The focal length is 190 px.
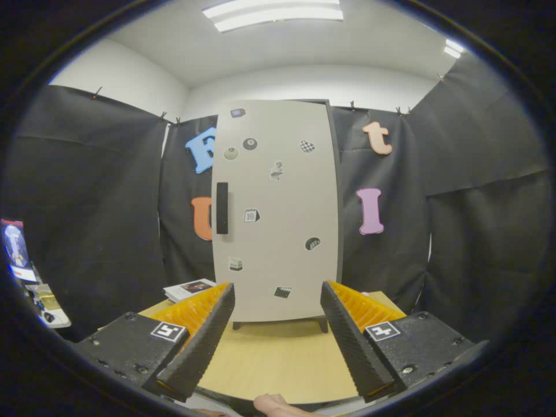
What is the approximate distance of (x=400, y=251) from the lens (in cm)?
93.3

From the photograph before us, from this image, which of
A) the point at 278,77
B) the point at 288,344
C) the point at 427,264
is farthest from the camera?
the point at 278,77

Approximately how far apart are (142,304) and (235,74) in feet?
8.091

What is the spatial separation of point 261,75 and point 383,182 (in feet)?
5.208

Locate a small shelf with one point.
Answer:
[42, 301]

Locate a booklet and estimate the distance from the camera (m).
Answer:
(190, 288), 0.724 m

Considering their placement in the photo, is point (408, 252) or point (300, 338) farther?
point (408, 252)

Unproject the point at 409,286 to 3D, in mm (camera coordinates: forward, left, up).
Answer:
(876, -866, -581)

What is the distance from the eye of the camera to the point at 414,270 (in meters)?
0.884

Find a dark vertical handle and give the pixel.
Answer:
[222,208]

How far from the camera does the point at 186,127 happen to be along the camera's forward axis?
3.563ft

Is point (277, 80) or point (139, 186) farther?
point (277, 80)

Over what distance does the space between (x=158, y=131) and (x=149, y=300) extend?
131.1cm

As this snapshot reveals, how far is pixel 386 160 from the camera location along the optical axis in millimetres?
986

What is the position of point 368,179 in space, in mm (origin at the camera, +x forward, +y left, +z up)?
(1016, -545, 203)

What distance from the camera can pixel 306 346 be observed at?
42.3 cm

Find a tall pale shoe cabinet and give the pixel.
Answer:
(277, 214)

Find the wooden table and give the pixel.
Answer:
[274,359]

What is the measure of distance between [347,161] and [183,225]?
43.02 inches

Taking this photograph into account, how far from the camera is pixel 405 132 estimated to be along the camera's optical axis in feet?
3.076

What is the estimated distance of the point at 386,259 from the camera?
3.137 ft

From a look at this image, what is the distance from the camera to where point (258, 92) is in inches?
53.51
